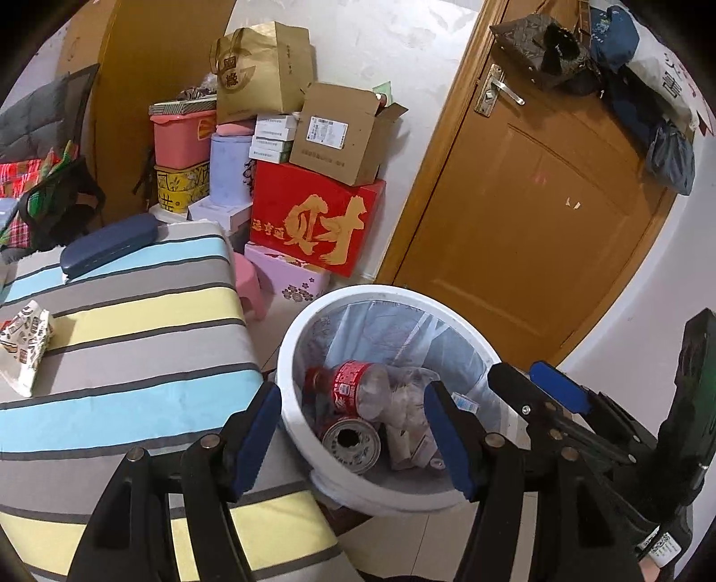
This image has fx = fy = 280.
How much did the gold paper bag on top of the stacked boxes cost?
The photo doesn't show what the bag cost, so I can't tell.
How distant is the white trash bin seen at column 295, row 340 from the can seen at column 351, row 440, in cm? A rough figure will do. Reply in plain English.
The distance of the can seen at column 351, row 440 from the white trash bin seen at column 295, row 340 is about 9 cm.
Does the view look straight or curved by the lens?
Curved, like a wide-angle lens
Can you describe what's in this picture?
A black gripper is held over a white bin with rubbish in it, beside a striped surface, with stacked boxes and a brown door behind.
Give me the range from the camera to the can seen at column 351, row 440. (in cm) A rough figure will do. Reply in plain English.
The camera's distance to the can seen at column 351, row 440 comes out to 20 cm.
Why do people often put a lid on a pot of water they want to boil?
The lid keeps heat in, so the water boils sooner.
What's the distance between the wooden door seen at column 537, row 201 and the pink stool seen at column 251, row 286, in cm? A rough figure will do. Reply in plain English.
The vector from the wooden door seen at column 537, row 201 to the pink stool seen at column 251, row 286 has a length of 90 cm.
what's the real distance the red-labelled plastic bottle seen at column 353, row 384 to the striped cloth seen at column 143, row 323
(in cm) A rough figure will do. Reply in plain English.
The red-labelled plastic bottle seen at column 353, row 384 and the striped cloth seen at column 143, row 323 are 21 cm apart.
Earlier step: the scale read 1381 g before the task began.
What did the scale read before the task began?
1381 g
